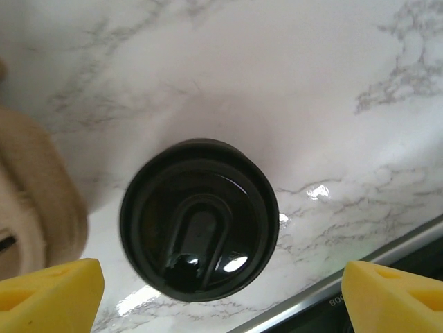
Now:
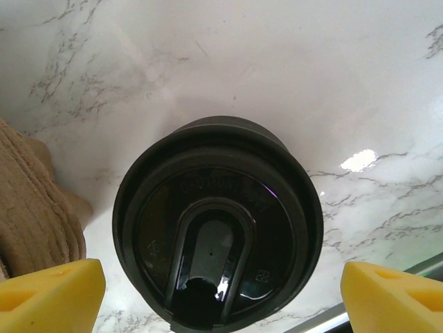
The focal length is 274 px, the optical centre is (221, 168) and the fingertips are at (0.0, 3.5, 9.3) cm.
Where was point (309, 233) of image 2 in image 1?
[269, 226]
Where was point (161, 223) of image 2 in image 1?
[163, 211]
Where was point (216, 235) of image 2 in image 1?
[203, 222]
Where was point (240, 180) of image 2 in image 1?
[224, 182]
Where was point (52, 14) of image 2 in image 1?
[78, 43]
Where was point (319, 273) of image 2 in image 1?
[274, 270]
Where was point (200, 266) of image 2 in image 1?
[189, 245]
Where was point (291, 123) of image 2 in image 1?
[260, 149]
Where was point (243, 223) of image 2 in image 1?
[224, 214]
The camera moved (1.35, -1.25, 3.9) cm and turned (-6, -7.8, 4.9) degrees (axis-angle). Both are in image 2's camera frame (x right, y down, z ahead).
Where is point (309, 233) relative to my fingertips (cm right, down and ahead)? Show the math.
Same point in image 1: (269, 226)
Lens distortion: small
Corrected for the turn = (269, 226) rotated by (6, 7.8, -4.9) degrees = (311, 192)
Disparity in y = 192 − 233 = -41 px
Pixels from centre = 192 − 168 = 24 px
Depth = (focal length × move down − pixels from centre × move ahead) / disparity = (274 × (-1.25) − 24 × 3.9) / (-41) = (-342.5 − 93.6) / (-41) = -436.1 / (-41) = 10.6 cm
Right of the camera = (x − centre x) × depth / focal length = (309 − 221) × 10.6 / 274 = 3.4 cm
Down from the camera = (y − centre y) × depth / focal length = (233 − 168) × 10.6 / 274 = 2.5 cm
Offset = (right, down, depth) − fingertips = (3.4, 2.5, 10.6) − (0.0, 3.5, 9.3) = (3.4, -1.0, 1.3) cm
Between the fingers? no
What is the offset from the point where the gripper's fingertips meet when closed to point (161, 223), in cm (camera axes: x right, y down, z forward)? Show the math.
Same point in image 1: (163, 211)
Lens distortion: small
Corrected for the turn = (163, 211) rotated by (6, 7.8, -4.9) degrees = (204, 185)
Disparity in x = 204 − 161 = 43 px
Pixels from centre = 204 − 221 = -17 px
Depth = (focal length × move right − pixels from centre × move ahead) / disparity = (274 × 1.35 − (-17) × 3.9) / 43 = (369.9 − (-66.3)) / 43 = 436.2 / 43 = 10.1 cm
Right of the camera = (x − centre x) × depth / focal length = (161 − 221) × 10.1 / 274 = -2.2 cm
Down from the camera = (y − centre y) × depth / focal length = (223 − 168) × 10.1 / 274 = 2.0 cm
Offset = (right, down, depth) − fingertips = (-2.2, 2.0, 10.1) − (0.0, 3.5, 9.3) = (-2.2, -1.5, 0.8) cm
Between the fingers? maybe
